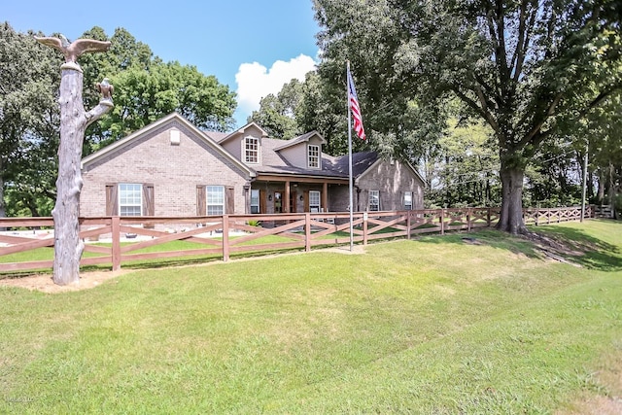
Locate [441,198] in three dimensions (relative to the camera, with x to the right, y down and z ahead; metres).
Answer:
(13.31, -0.89, 35.06)

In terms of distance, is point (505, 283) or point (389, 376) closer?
point (389, 376)

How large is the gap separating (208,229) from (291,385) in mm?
4943

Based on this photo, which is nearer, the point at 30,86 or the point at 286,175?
the point at 286,175

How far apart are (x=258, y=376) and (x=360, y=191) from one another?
58.2 feet

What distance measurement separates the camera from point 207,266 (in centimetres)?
803

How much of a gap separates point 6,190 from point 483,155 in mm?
38979

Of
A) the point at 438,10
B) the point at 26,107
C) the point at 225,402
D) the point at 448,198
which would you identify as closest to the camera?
the point at 225,402

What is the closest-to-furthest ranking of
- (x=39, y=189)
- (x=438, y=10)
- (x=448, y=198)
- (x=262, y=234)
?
(x=262, y=234), (x=438, y=10), (x=39, y=189), (x=448, y=198)

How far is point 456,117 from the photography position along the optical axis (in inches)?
1236

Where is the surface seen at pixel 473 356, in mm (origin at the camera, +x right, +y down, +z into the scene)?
(1908, 1743, 4035)

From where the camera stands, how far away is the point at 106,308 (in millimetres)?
5348

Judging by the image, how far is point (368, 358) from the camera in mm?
4758

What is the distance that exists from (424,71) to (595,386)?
14.7m

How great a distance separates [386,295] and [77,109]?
23.7 feet

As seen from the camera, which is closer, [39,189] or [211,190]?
[211,190]

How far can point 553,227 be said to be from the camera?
67.7 ft

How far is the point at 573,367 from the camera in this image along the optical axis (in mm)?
3453

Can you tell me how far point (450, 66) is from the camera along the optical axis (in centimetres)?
1434

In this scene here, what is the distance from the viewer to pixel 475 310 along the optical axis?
711 centimetres

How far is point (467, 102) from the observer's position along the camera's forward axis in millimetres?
17172

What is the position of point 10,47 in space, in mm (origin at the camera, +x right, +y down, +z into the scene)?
(-19057, -10160, 21812)

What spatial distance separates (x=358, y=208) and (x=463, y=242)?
8365 millimetres
